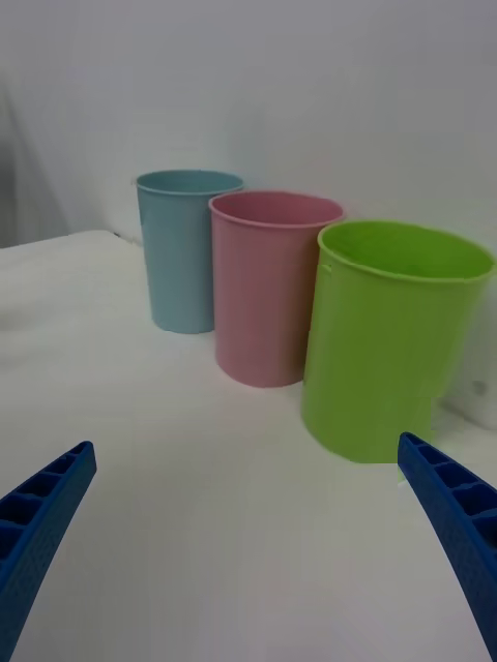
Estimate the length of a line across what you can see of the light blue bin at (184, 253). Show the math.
True span: about 27.0 cm
Edge pixels: (189, 170), (189, 333)
Apparent span = 333 - 170 = 163 px
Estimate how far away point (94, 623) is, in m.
0.303
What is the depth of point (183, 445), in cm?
46.1
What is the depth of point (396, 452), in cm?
43.9
